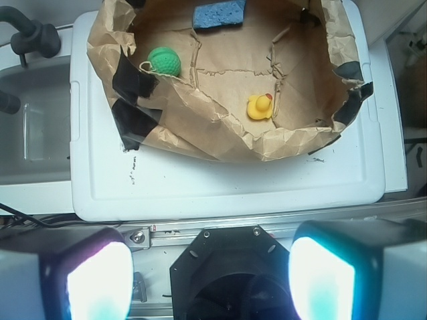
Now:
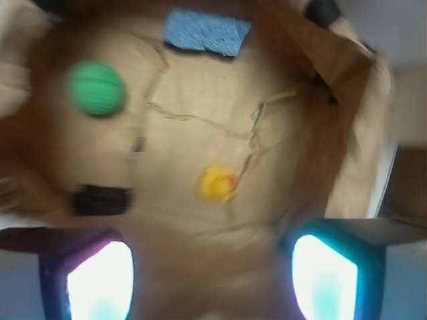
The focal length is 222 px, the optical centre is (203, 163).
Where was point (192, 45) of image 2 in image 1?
[213, 23]
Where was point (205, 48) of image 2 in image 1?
[221, 23]
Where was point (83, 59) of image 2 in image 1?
[146, 55]
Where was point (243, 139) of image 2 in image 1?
[267, 74]
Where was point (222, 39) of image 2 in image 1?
[230, 13]
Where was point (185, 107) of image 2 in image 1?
[220, 65]
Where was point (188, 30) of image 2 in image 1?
[208, 16]
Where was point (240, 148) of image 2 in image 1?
[267, 80]
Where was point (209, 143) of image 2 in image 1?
[244, 84]
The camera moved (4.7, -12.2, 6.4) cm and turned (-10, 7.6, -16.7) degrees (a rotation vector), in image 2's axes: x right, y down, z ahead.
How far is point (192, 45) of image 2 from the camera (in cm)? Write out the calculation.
Same point in image 1: (213, 23)
Lens distortion: small
With the camera's turn undone = (213, 23) rotated by (10, -7.6, 16.7) degrees = (234, -30)
Disparity in y = -30 - 45 = -75 px
Pixels from centre = -30 - 163 = -193 px
Depth = (focal length · move down - pixels from centre · move ahead) / disparity = (222 · (-12.2) - (-193) · 6.4) / (-75) = (-2708.4 - (-1235.2)) / (-75) = -1473.2 / (-75) = 19.6 cm
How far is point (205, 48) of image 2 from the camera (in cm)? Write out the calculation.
Same point in image 1: (221, 23)
Lens distortion: too large to triangulate
Estimated depth ≈ 18.9 cm
